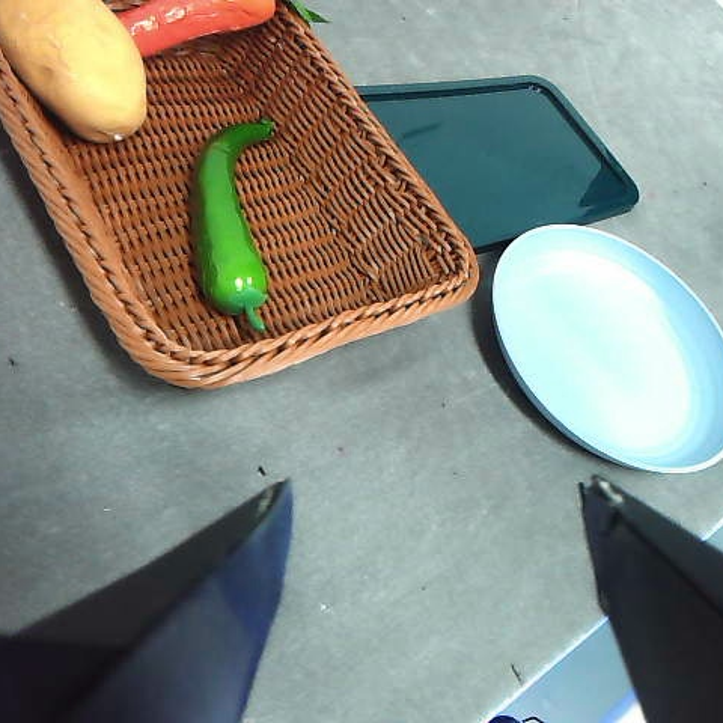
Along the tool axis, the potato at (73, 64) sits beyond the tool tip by 0.251 meters.
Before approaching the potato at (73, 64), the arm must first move 0.180 meters left and 0.091 meters up.
